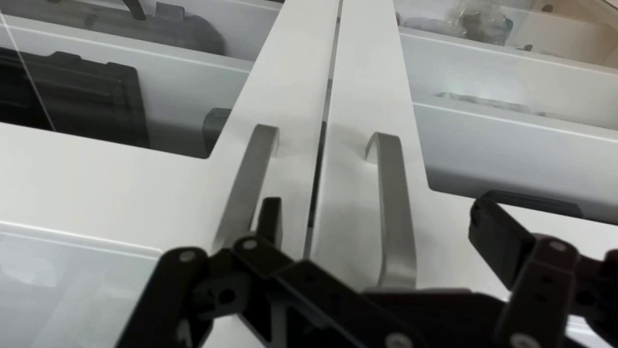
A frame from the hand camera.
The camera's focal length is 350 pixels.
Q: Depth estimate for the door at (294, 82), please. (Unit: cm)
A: Depth: 28.6 centimetres.
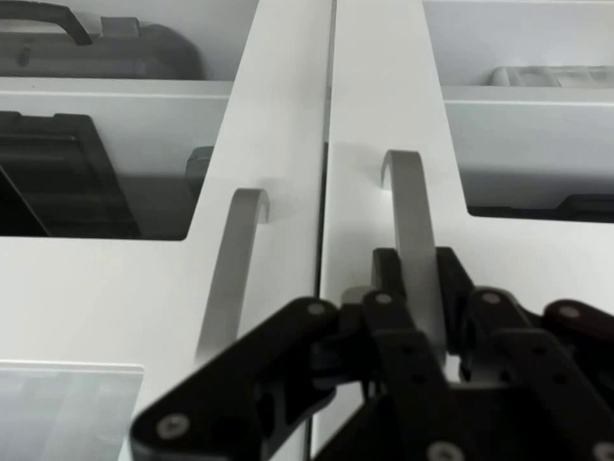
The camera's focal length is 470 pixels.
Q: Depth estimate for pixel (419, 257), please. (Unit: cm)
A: Depth: 16.0 centimetres.
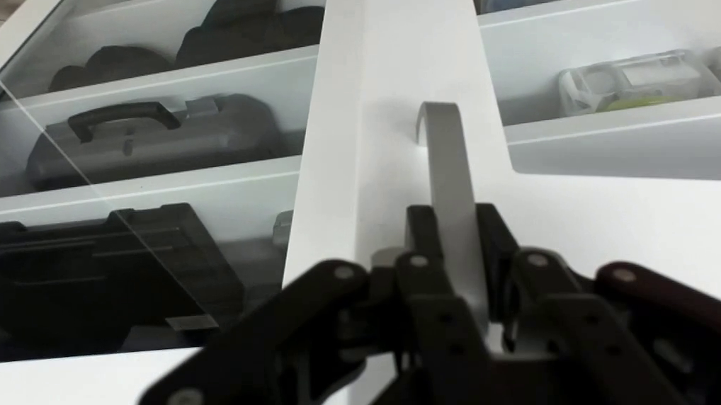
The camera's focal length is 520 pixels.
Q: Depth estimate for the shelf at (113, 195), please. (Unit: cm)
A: Depth: 54.0 centimetres.
